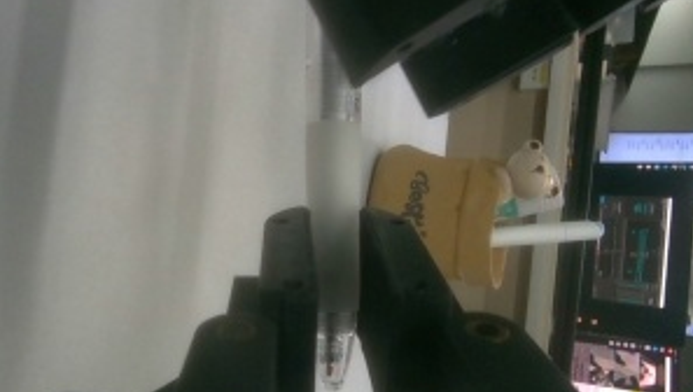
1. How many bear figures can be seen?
There is one bear figure.
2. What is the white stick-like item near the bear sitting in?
The tan cup
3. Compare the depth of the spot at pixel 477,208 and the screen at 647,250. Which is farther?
The screen at 647,250.
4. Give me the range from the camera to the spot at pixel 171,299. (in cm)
16.0 centimeters.
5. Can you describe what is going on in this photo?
A dark two-fingered gripper holds a clear, pen-like object with a white middle section over a pale surface. Nearby is a tan container with dark lettering, a small bear figure and a white stick-like item. Lit displays can be seen at the right side, and the view looks turned sideways.
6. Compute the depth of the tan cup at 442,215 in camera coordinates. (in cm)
29.7 centimeters.
